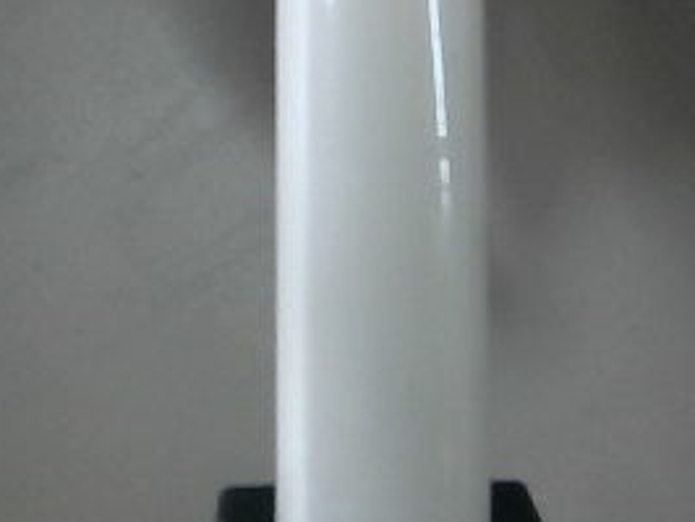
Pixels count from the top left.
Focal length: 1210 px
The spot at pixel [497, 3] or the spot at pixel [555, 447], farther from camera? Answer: the spot at pixel [555, 447]
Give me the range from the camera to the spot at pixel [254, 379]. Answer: 238 millimeters
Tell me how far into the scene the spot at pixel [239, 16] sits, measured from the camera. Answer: 210 millimeters
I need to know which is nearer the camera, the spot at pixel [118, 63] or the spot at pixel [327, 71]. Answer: the spot at pixel [327, 71]
